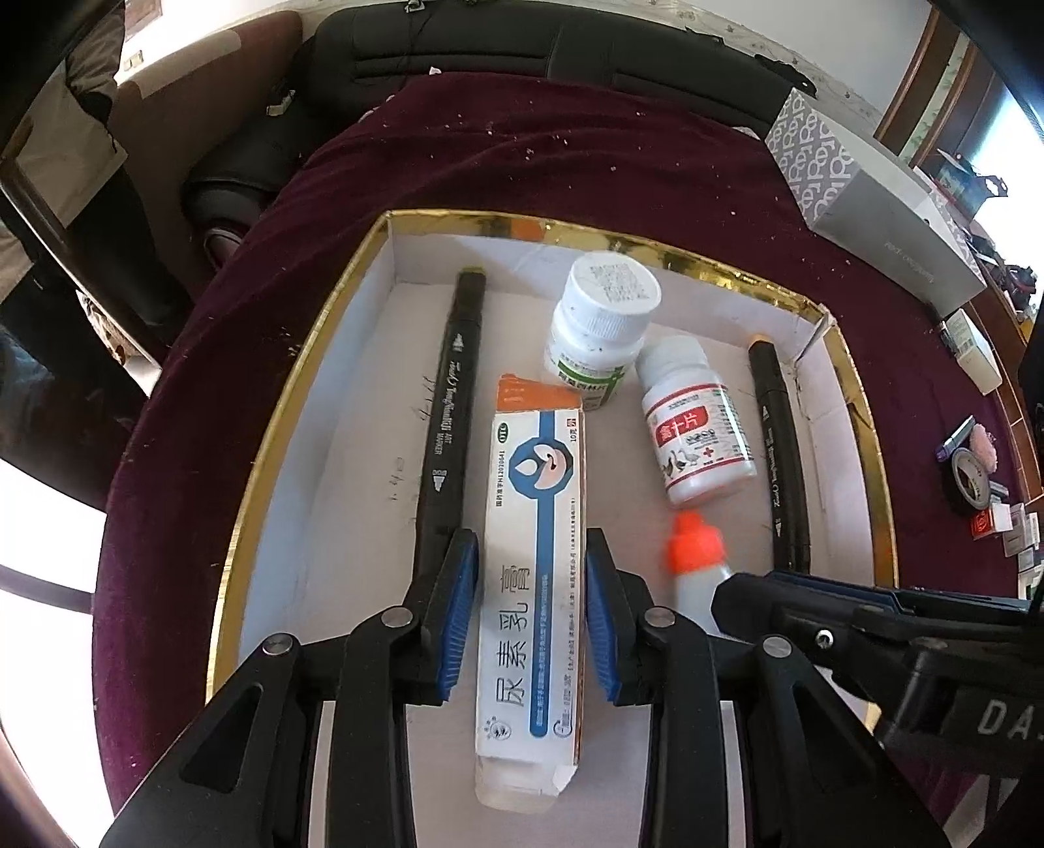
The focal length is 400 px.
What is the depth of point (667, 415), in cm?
12.8
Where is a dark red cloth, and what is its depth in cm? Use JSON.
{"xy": [522, 156], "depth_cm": 23.1}
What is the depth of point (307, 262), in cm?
17.1
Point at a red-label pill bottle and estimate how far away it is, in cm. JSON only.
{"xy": [695, 424], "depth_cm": 12.3}
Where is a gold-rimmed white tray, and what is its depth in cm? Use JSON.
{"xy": [306, 352], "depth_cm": 11.2}
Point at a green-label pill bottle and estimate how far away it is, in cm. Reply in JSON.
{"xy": [601, 320], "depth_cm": 11.2}
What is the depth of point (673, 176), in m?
0.253
